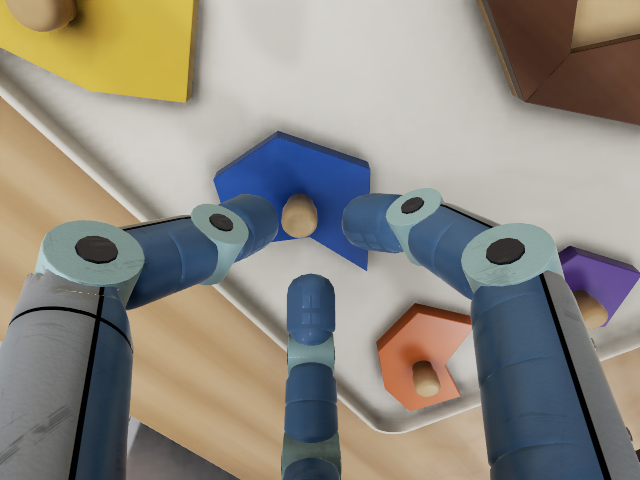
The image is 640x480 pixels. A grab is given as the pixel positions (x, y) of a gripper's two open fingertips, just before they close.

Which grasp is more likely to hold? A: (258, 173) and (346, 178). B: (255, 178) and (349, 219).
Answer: B

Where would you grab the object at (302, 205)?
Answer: [[257, 203], [340, 211]]

